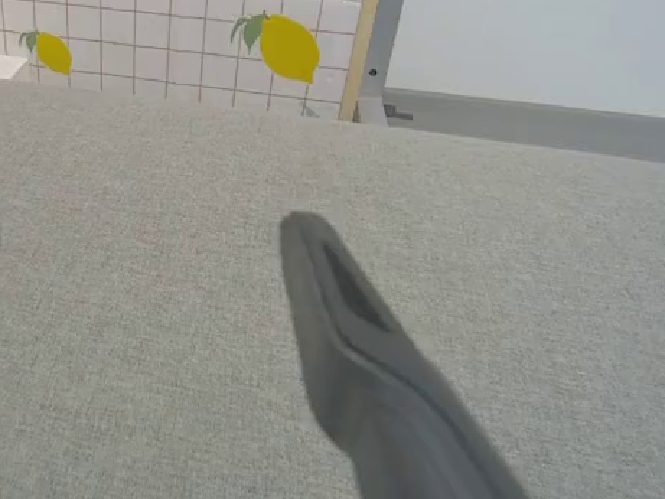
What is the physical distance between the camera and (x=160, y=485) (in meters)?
0.25

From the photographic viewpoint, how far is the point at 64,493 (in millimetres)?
239

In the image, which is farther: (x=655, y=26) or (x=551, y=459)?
(x=655, y=26)

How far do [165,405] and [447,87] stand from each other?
1.00 metres

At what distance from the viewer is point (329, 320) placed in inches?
3.69

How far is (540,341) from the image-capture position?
34.5 centimetres

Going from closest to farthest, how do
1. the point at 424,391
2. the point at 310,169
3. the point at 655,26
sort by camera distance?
the point at 424,391
the point at 310,169
the point at 655,26

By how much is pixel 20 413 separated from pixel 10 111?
0.24m

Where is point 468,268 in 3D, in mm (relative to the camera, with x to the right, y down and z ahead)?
(61, 8, 375)

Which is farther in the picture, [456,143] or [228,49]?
[228,49]

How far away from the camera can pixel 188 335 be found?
11.93 inches

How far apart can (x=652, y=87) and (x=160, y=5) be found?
2.398ft

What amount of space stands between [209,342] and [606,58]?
3.342 ft

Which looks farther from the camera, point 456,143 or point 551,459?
point 456,143

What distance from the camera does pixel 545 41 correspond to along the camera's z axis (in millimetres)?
1144

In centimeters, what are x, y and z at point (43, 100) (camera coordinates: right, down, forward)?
(-18.5, -9.7, 44.1)

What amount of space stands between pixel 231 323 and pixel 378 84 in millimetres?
848

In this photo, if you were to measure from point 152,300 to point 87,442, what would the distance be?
76mm

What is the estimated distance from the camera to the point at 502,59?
1164 millimetres

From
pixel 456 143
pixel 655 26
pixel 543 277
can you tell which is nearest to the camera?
pixel 543 277

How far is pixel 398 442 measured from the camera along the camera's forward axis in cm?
8.0

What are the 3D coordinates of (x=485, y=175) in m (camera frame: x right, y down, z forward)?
(0.085, -0.045, 0.457)

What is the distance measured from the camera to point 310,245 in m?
0.10
